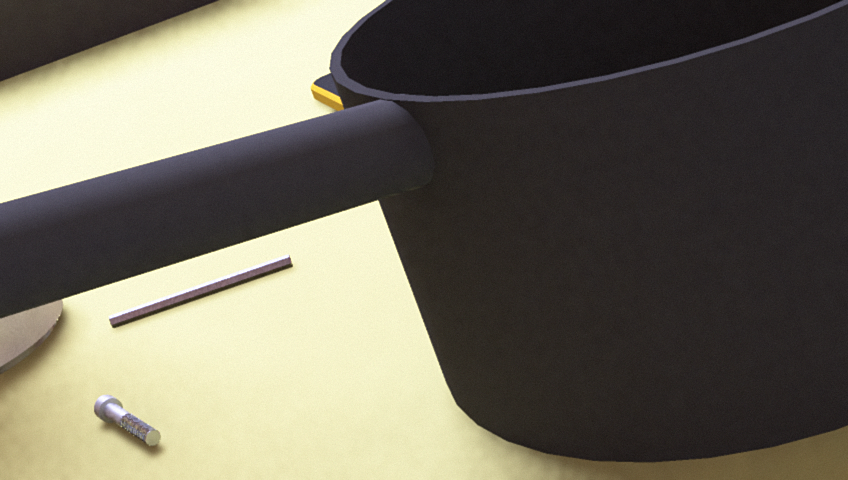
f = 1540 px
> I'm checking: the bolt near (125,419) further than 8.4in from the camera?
yes
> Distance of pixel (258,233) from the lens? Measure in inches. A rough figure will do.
around 13in
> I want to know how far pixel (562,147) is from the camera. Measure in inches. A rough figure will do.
around 13in
